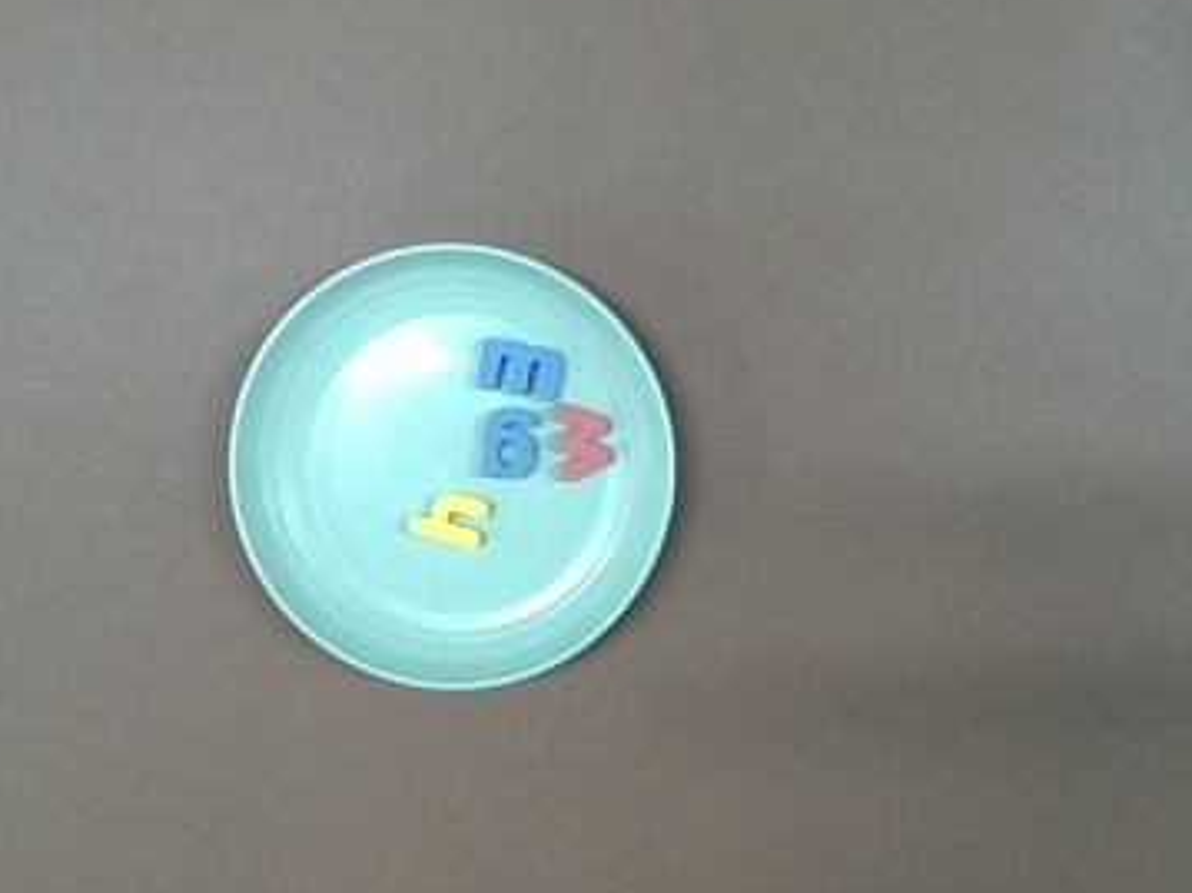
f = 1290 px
(1) Do you have the green plate in sight? Return a boolean.
Solution: True
